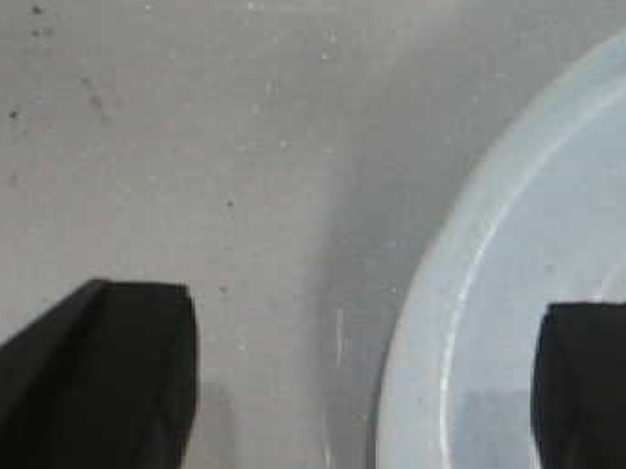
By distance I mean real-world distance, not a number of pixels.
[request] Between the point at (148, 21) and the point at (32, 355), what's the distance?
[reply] It comes to 96 millimeters.
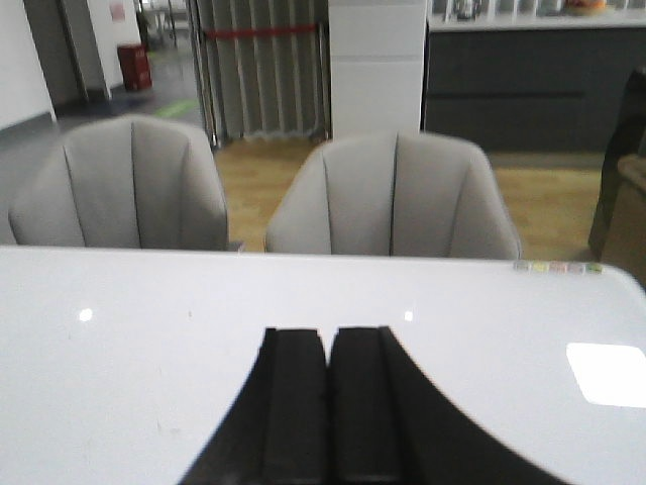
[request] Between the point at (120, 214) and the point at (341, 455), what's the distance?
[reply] It comes to 1242 millimeters.
